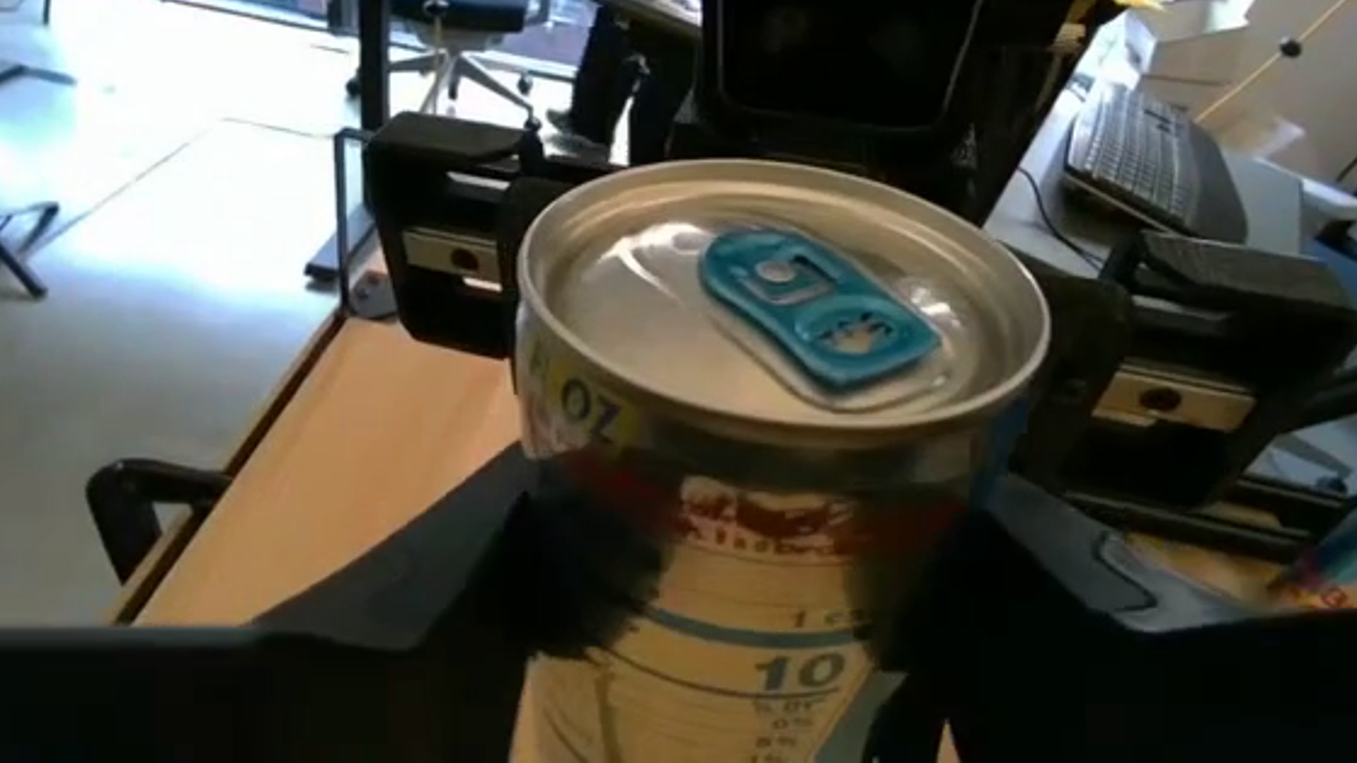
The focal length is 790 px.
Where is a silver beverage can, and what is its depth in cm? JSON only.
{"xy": [783, 330], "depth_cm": 7.7}
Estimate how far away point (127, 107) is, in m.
2.504
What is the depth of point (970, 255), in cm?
8.9
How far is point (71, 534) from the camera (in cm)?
132.1
